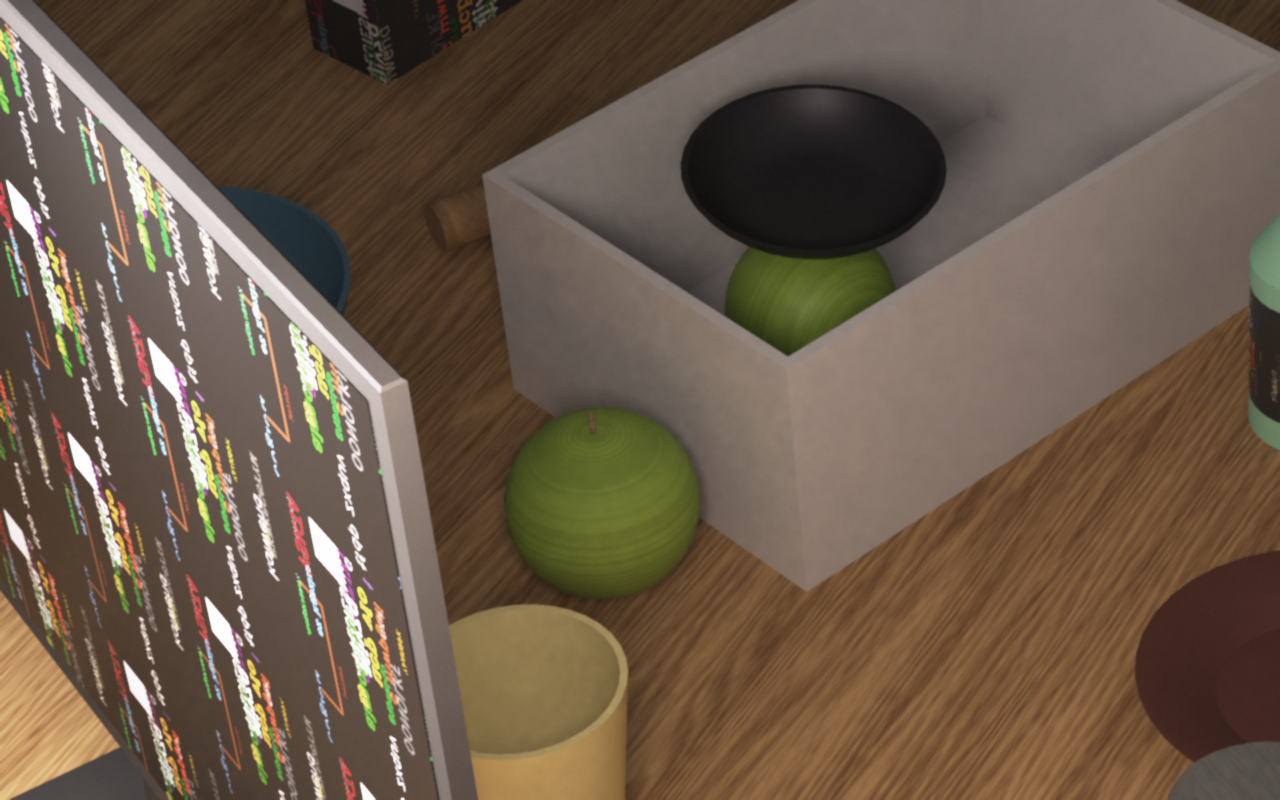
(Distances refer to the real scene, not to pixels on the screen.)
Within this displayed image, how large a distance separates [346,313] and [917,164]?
0.953 ft

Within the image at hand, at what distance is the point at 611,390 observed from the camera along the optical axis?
1647 millimetres

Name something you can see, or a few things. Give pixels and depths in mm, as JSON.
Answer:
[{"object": "bowl", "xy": [813, 171], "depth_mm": 1681}]

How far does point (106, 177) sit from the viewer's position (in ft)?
3.647

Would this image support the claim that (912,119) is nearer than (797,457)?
No

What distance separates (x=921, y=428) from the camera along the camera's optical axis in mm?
1597

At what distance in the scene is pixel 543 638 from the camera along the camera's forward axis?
4.728 ft

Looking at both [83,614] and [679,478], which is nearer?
[83,614]

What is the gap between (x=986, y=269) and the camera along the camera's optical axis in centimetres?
157.7

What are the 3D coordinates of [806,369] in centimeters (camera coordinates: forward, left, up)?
(152.8, -6.7, 1.2)

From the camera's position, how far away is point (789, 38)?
5.676 ft

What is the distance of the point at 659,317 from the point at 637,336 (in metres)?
0.026

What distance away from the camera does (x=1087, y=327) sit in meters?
1.643

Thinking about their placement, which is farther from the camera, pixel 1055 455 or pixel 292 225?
pixel 292 225

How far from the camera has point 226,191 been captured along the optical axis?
5.796ft

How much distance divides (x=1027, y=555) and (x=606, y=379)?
0.200 meters

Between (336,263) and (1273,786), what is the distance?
574mm

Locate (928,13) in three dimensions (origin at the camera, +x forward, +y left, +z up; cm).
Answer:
(178.7, -13.7, 18.3)
